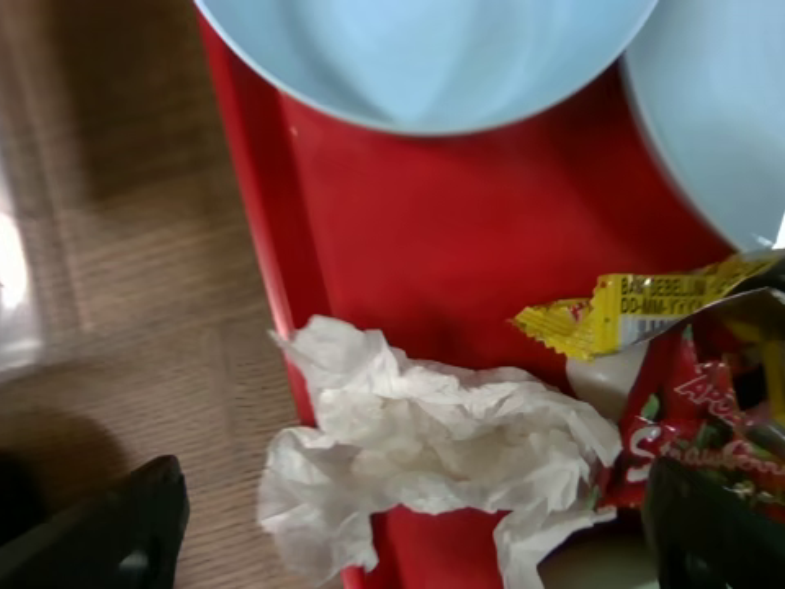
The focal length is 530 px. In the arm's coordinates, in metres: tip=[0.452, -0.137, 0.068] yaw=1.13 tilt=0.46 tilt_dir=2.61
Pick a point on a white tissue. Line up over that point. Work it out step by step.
White tissue: at (442, 439)
Going straight down, the gripper lands at: (408, 430)
Offset right in the image ≈ 0.008 m
Offset up in the image ≈ -0.003 m
Image right, in the arm's axes = (cos(yaw), sin(yaw)) = (cos(1.13), sin(1.13)) = (0.427, 0.904)
Image up, in the arm's axes = (-sin(yaw), cos(yaw)) = (-0.904, 0.427)
Move = offset right × image right + offset up × image up = 0.008 × (0.427, 0.904) + (-0.003) × (-0.904, 0.427) = (0.006, 0.006) m
Target = tip + move = (0.452, -0.137) + (0.006, 0.006) = (0.458, -0.131) m
Length of the move = √(0.006² + 0.006²) = 0.008 m
Lined up before the move (within 0.02 m)? 0.008 < 0.02, so yes
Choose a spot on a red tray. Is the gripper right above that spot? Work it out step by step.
Red tray: at (424, 234)
Going straight down, the gripper lands at: (408, 430)
Offset right in the image ≈ 0.005 m
Offset up in the image ≈ 0.053 m
Image right, in the arm's axes = (cos(yaw), sin(yaw)) = (cos(1.13), sin(1.13)) = (0.427, 0.904)
Image up, in the arm's axes = (-sin(yaw), cos(yaw)) = (-0.904, 0.427)
Move = offset right × image right + offset up × image up = 0.005 × (0.427, 0.904) + 0.053 × (-0.904, 0.427) = (-0.046, 0.027) m
Target = tip + move = (0.452, -0.137) + (-0.046, 0.027) = (0.406, -0.110) m
Length of the move = √((-0.046)² + 0.027²) = 0.053 m
Lined up (within 0.02 m)? 0.053 ≥ 0.02, so no
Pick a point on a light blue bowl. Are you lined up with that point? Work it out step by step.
Light blue bowl: at (412, 66)
Going straight down, the gripper lands at: (408, 430)
Offset right in the image ≈ 0.001 m
Offset up in the image ≈ 0.105 m
Image right, in the arm's axes = (cos(yaw), sin(yaw)) = (cos(1.13), sin(1.13)) = (0.427, 0.904)
Image up, in the arm's axes = (-sin(yaw), cos(yaw)) = (-0.904, 0.427)
Move = offset right × image right + offset up × image up = 0.001 × (0.427, 0.904) + 0.105 × (-0.904, 0.427) = (-0.094, 0.046) m
Target = tip + move = (0.452, -0.137) + (-0.094, 0.046) = (0.358, -0.091) m
Length of the move = √((-0.094)² + 0.046²) = 0.105 m
Lined up (within 0.02 m)? 0.105 ≥ 0.02, so no
